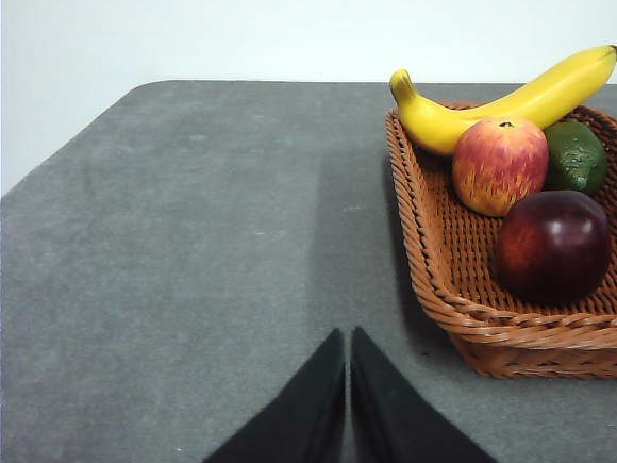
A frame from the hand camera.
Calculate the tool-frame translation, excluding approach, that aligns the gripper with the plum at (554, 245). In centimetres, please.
11 centimetres to the right, 3 centimetres down
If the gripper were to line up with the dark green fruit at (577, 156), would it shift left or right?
right
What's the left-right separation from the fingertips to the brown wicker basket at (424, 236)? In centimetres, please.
4 centimetres to the right
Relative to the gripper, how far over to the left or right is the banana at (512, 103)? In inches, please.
5 inches to the right
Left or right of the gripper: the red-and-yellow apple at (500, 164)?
right
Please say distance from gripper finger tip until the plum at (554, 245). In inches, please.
7 inches
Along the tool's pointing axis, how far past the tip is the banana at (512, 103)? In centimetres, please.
31 centimetres
